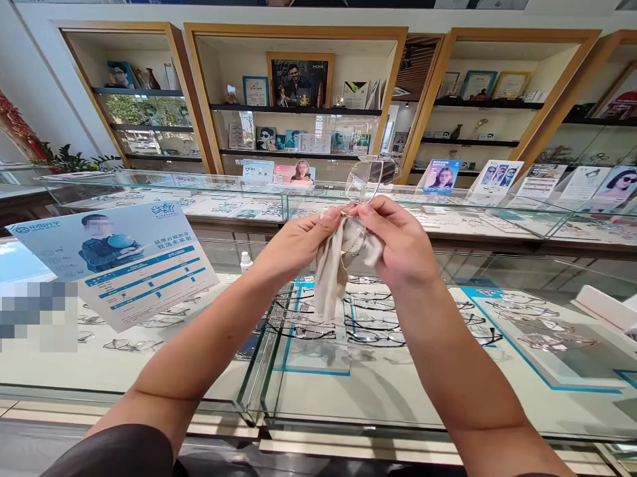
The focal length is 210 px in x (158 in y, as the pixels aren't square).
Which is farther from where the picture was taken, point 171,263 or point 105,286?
point 171,263

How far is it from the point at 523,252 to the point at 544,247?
17.2 cm

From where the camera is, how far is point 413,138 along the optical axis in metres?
1.922

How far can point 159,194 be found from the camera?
2.058 meters

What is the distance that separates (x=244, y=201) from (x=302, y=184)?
0.578 m

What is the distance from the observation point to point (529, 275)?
6.080 ft

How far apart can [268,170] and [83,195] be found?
7.243 ft

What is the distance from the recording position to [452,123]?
81.13 inches

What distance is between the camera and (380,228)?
19.4 cm

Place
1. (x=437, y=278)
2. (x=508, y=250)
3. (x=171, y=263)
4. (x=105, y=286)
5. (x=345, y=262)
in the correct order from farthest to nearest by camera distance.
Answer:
(x=508, y=250), (x=171, y=263), (x=105, y=286), (x=345, y=262), (x=437, y=278)

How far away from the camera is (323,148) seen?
2188 mm

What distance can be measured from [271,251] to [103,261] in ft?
1.128

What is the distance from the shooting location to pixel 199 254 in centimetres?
48.3

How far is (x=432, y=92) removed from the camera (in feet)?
5.329

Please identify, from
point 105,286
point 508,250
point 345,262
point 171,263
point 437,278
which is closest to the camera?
point 437,278

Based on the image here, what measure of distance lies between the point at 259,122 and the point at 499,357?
285.0cm

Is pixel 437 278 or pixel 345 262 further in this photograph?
pixel 345 262

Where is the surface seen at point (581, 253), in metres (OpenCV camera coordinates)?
(2.151, 0.162, 1.708)

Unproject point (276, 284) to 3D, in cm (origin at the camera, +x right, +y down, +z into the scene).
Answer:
(-4.8, 6.8, 23.2)

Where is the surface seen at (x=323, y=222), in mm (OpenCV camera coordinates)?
(5, -22, 222)

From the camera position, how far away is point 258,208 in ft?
5.435

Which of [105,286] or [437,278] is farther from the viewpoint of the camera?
[105,286]

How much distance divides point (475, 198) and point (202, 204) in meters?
2.285
